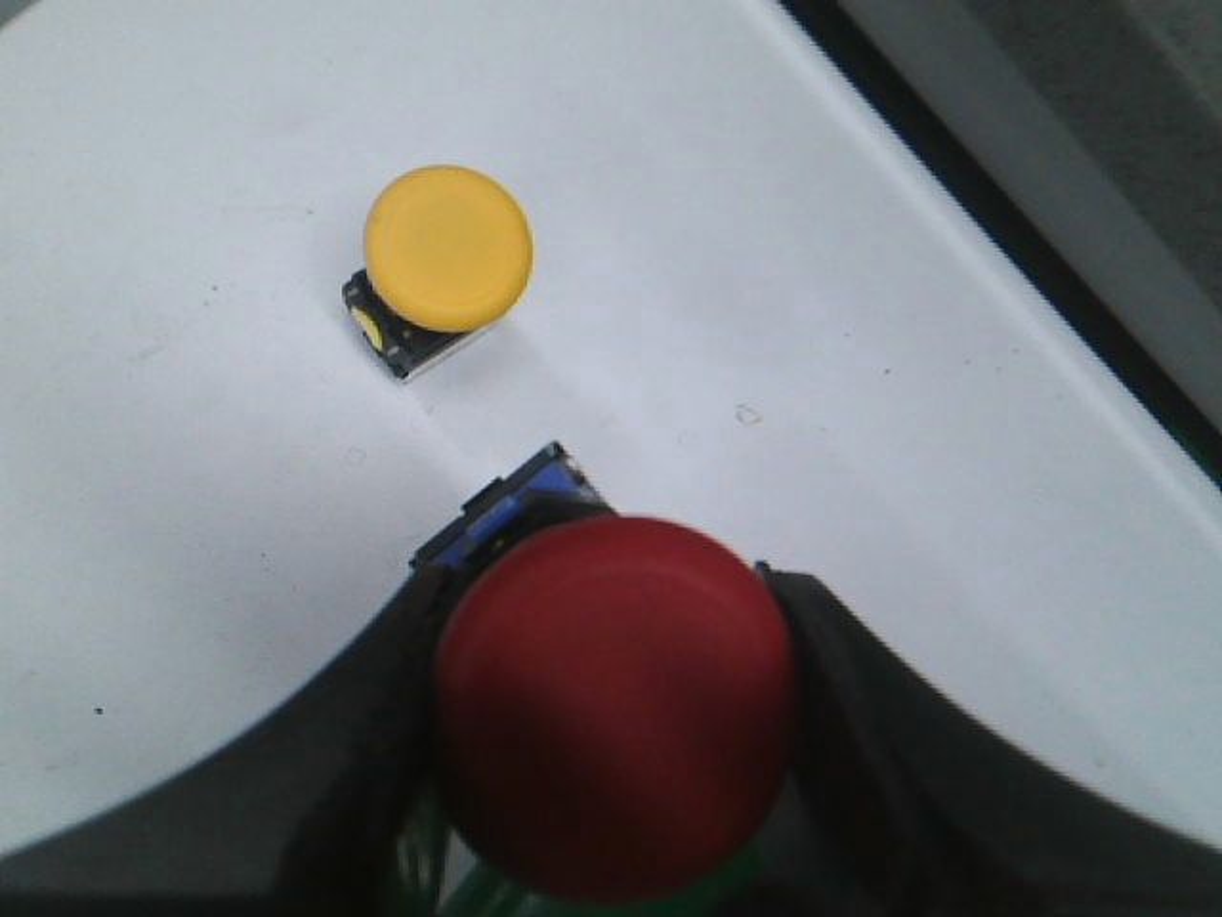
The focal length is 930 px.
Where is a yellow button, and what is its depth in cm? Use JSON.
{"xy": [447, 234], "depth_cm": 21.3}
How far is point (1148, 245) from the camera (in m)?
0.309
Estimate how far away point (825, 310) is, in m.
0.326
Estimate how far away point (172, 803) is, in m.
0.068
